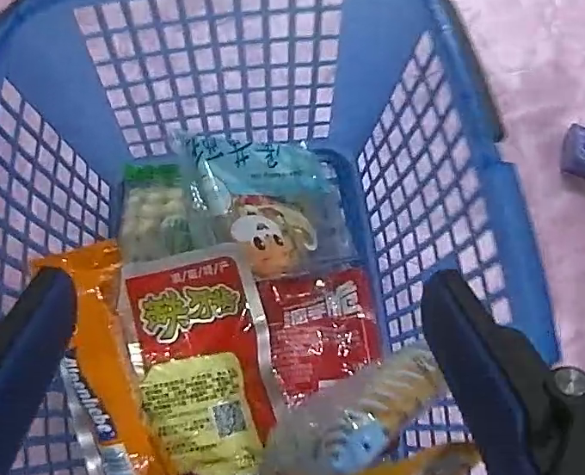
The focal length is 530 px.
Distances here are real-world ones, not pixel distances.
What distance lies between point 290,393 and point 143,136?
0.143 metres

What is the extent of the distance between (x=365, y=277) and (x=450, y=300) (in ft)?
0.451

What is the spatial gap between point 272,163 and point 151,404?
117 millimetres

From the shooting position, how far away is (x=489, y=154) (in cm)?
15.1

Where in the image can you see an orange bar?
[101, 362]

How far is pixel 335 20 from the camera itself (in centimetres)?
20.0

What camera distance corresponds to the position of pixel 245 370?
19.4cm

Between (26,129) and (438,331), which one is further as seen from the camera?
(26,129)

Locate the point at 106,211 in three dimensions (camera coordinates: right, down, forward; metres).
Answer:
(-0.094, -0.011, 0.256)

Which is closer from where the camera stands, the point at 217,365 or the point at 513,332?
the point at 513,332

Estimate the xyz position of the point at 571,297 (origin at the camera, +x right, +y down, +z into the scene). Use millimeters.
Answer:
(152, 39, 261)

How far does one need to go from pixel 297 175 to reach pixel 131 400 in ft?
0.414

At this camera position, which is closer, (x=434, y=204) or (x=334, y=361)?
(x=434, y=204)

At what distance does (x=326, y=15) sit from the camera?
0.646ft

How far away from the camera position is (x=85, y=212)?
23.3 centimetres

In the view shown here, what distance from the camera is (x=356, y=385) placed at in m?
0.155

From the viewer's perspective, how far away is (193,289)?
0.200 meters

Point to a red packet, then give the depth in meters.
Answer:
(200, 328), 0.199 meters

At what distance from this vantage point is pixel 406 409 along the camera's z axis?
149 millimetres
